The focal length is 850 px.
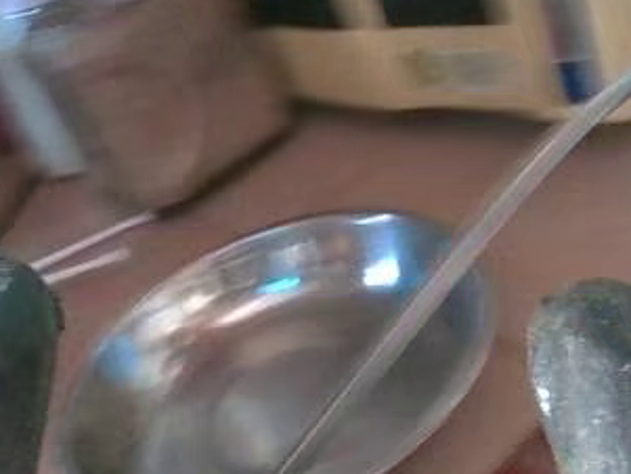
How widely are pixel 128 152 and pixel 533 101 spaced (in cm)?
21.0

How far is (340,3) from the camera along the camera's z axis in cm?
41.0

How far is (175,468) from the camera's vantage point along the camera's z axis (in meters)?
0.30

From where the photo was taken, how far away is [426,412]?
10.22 inches

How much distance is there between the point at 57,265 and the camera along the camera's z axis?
19.01 inches

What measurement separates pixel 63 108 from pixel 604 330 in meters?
0.42

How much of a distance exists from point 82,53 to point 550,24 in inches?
8.99

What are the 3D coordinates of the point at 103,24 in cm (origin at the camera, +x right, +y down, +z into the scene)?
(-10.7, -10.7, 42.0)

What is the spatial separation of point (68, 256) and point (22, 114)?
5.32 inches

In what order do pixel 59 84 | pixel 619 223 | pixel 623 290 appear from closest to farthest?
pixel 623 290
pixel 619 223
pixel 59 84

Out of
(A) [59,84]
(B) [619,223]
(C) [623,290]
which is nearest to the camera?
(C) [623,290]

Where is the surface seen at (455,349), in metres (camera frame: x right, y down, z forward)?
(0.045, 0.036, 0.274)

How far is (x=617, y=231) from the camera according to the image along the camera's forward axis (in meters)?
0.33

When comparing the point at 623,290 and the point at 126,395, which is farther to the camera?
the point at 126,395

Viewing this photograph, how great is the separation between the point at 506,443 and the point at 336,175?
0.690 feet

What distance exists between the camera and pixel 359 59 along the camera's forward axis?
1.398ft

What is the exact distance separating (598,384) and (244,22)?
40.1cm

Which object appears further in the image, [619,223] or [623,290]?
[619,223]

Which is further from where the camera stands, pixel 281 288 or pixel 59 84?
pixel 59 84

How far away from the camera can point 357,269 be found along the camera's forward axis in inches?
13.10

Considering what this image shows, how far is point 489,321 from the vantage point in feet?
0.87

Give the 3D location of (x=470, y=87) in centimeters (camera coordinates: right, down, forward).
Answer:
(6.7, -6.6, 38.1)

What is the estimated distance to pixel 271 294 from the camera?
1.140 ft
